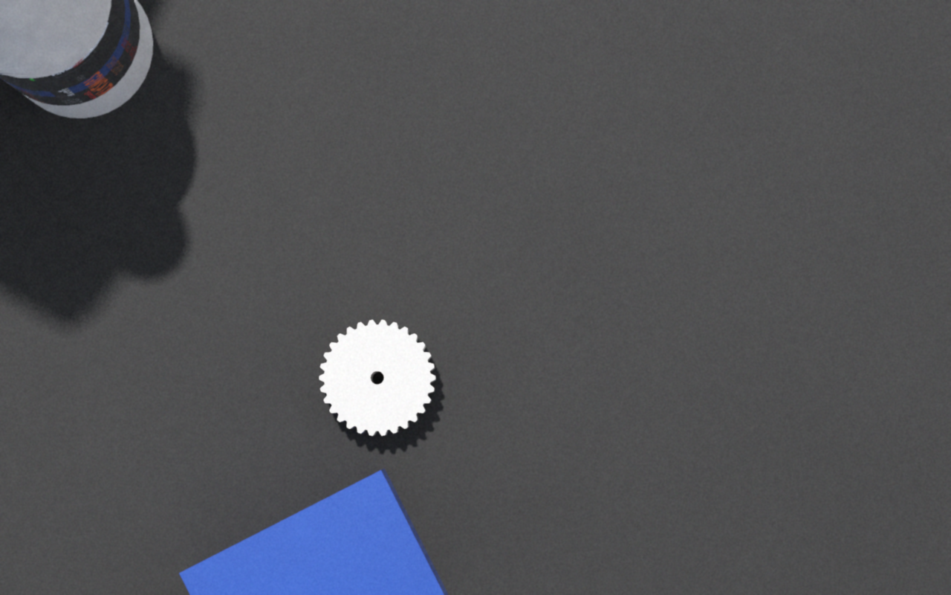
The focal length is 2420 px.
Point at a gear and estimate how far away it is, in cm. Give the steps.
Position in the image: (359, 371)
Edge pixels: (319, 377), (435, 377)
Apparent size = 435 - 319 = 116 px
Real size ~ 4.6 cm
Depth = focal length * real size / apparent size = 2420 * 4.6 / 116 = 96.0 cm
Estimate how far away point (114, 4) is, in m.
0.887
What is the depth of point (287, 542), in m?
0.946
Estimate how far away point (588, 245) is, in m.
0.992
